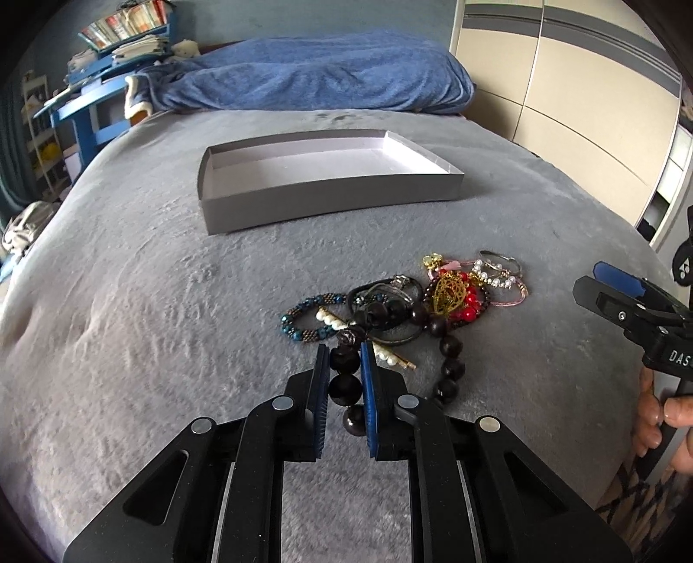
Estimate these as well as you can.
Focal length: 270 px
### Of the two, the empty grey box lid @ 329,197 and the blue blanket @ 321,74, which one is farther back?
the blue blanket

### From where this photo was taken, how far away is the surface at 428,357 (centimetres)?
15.1 cm

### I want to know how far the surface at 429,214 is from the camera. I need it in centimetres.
27.0 cm

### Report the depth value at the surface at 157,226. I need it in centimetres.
22.2 cm

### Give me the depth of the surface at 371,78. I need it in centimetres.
78.9 cm

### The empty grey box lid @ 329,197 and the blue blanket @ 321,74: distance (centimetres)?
85.4 cm

